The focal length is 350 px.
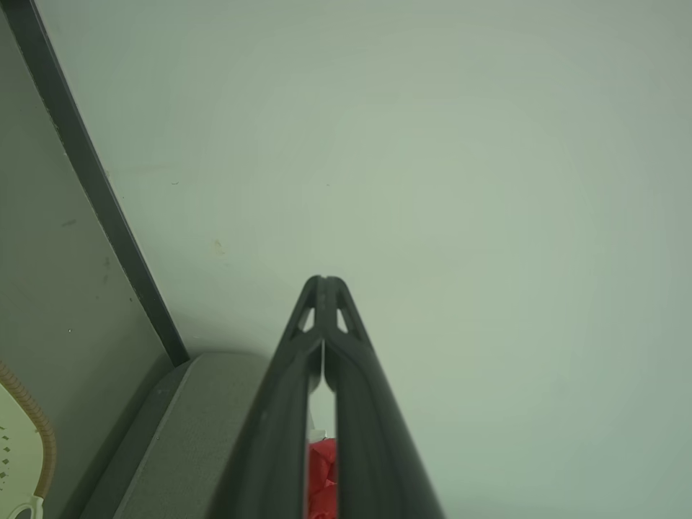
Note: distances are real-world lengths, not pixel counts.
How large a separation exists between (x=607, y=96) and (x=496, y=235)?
199mm

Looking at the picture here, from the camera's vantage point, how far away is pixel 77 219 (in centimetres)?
57.3

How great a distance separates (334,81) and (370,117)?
6.9 cm

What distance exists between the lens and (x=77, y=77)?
1.546ft

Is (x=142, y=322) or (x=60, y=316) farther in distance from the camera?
(x=142, y=322)

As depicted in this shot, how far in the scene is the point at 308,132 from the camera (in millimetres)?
520

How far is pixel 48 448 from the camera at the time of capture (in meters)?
0.331

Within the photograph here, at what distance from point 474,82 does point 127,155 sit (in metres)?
0.509

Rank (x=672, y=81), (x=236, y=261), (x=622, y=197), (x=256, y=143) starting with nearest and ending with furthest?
1. (x=672, y=81)
2. (x=622, y=197)
3. (x=256, y=143)
4. (x=236, y=261)

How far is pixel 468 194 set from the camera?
506mm

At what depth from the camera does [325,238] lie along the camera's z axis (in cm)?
60.3

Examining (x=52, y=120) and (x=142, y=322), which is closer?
(x=52, y=120)

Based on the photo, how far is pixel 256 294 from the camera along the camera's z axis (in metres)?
0.664

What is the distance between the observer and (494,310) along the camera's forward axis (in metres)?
0.575

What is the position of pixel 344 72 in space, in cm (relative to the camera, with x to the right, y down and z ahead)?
(-0.2, -25.1, 48.1)

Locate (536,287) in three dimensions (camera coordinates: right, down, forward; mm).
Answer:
(284, 42, 539)

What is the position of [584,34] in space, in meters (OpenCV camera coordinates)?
(0.253, -0.238, 0.385)

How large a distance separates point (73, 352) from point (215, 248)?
11.63 inches

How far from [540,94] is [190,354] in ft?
2.484

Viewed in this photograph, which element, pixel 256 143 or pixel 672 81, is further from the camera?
pixel 256 143

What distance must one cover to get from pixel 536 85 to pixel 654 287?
33.9 cm

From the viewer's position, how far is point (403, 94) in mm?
484

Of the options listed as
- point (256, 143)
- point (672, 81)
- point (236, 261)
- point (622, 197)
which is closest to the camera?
point (672, 81)
